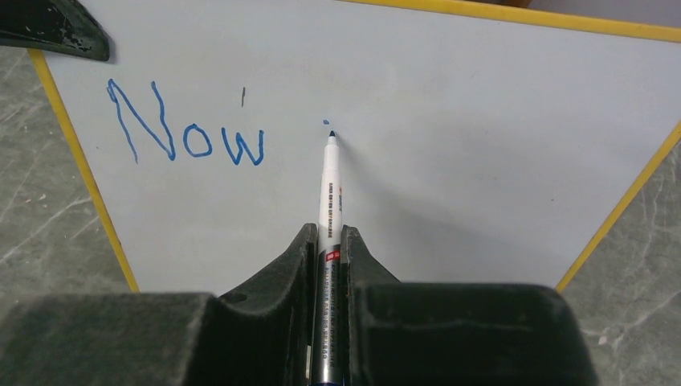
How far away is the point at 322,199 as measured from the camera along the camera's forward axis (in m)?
0.15

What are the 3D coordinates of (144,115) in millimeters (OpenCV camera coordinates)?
(-113, -42, 194)

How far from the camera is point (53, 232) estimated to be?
0.34 meters

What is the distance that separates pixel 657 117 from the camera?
19.0 cm

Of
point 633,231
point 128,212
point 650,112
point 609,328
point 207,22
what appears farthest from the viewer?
point 633,231

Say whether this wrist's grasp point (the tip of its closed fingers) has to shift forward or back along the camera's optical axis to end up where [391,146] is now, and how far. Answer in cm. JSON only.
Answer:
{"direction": "forward", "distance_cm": 5.4}

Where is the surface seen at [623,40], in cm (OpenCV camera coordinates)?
(13.3, -7.2, 16.6)

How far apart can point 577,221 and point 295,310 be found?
0.23m

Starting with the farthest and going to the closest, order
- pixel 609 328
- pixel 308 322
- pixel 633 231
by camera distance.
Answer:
pixel 633 231
pixel 609 328
pixel 308 322

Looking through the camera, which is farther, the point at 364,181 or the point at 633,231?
the point at 633,231

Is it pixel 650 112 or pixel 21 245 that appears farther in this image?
pixel 21 245

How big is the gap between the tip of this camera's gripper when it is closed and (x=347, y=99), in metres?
0.08

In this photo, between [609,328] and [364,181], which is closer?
[364,181]

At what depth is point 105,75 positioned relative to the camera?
180mm

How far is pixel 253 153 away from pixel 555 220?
20.5 cm

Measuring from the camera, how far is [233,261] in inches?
10.37

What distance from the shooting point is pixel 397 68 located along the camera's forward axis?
0.576ft

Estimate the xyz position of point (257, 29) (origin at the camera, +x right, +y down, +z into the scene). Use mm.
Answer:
(-43, -77, 166)

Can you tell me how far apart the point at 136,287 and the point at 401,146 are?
237 mm

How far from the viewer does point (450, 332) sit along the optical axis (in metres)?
0.03

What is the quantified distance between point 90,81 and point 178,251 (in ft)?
0.42

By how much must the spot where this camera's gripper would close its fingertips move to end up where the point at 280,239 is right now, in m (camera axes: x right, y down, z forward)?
(-0.042, 0.015, 0.100)

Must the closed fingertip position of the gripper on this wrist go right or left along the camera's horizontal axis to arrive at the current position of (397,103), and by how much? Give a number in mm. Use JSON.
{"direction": "right", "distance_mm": 33}

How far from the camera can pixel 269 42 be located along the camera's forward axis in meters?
0.17

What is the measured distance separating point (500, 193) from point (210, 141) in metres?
0.18

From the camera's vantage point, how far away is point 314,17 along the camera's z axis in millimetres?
162

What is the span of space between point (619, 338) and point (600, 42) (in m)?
0.35
